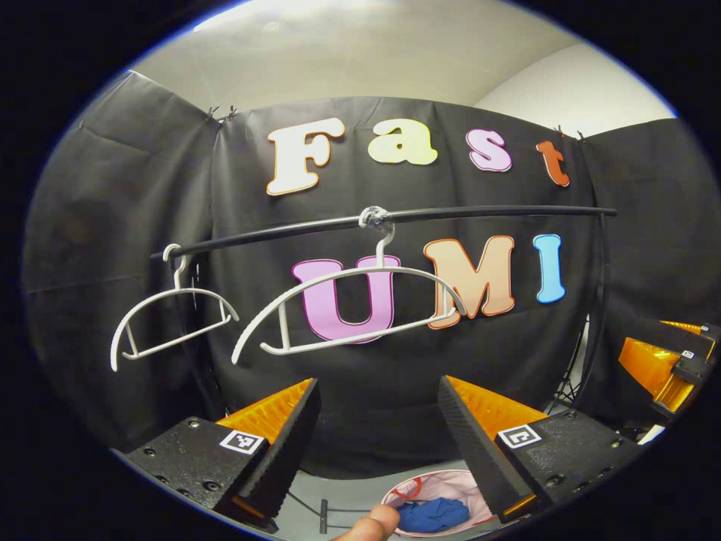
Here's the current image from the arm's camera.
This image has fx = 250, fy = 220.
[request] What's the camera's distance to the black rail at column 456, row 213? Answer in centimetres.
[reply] Close to 29.4 centimeters.
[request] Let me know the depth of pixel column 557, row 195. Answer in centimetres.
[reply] Looks like 69.6 centimeters.
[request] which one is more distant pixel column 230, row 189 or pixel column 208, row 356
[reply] pixel column 230, row 189
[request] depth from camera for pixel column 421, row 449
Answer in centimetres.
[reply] Looks like 65.6 centimeters.
